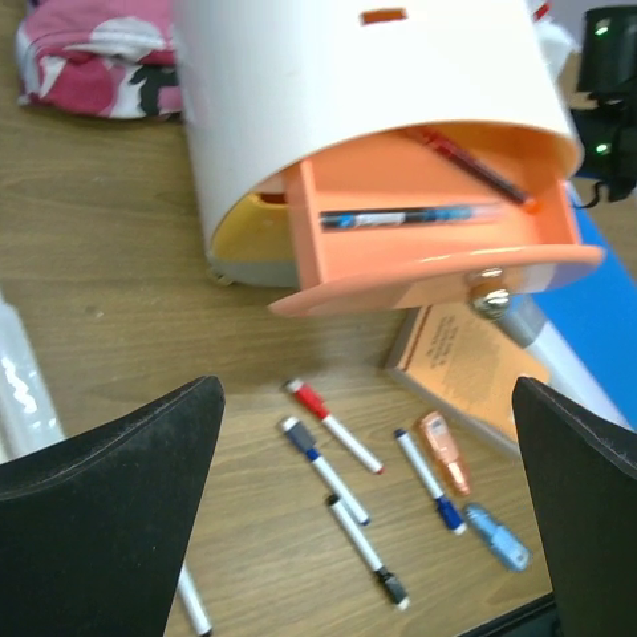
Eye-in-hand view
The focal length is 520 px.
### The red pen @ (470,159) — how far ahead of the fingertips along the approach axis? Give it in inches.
8.2 inches

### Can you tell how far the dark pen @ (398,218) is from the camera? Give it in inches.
11.2 inches

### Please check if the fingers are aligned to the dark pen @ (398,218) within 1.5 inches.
nope

